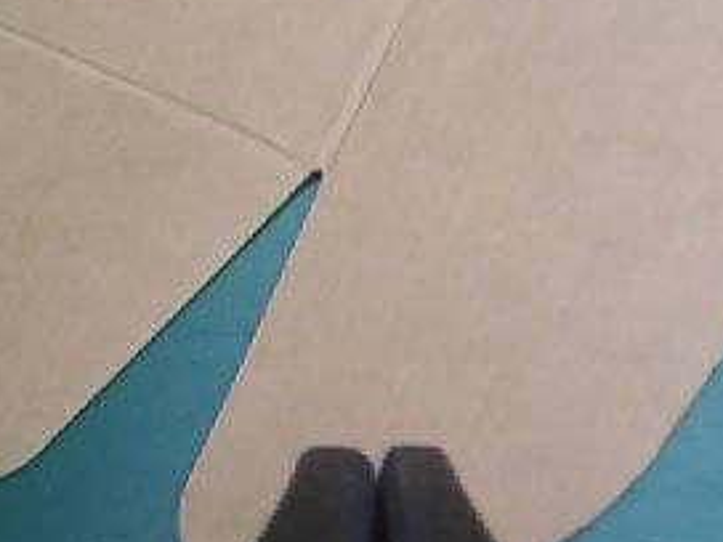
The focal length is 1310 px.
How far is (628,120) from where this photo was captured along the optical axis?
298mm

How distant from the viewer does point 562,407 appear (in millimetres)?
281

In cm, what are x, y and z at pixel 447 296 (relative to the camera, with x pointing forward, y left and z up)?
(29.0, -1.9, -0.6)

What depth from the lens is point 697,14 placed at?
11.97 inches

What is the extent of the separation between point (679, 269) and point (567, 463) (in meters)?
0.050

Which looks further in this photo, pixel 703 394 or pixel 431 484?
pixel 703 394

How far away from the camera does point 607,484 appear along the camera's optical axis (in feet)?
0.904

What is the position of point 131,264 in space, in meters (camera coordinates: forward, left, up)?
(0.292, 0.051, 0.002)

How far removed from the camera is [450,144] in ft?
0.972

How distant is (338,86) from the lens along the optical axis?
29.9 centimetres

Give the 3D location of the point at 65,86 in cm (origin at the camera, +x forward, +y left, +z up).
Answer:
(29.9, 6.8, 4.2)

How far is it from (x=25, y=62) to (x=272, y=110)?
58mm

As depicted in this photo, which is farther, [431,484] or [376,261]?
[376,261]

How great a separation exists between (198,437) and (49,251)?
0.175 ft

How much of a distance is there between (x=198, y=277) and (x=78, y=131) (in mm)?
44

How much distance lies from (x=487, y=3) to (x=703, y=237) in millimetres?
73

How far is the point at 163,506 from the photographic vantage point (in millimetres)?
284

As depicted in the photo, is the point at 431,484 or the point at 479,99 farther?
the point at 479,99

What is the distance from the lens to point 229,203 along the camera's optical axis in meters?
0.294

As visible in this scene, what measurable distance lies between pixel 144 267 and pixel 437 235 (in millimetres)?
65

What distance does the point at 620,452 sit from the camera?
0.277 metres
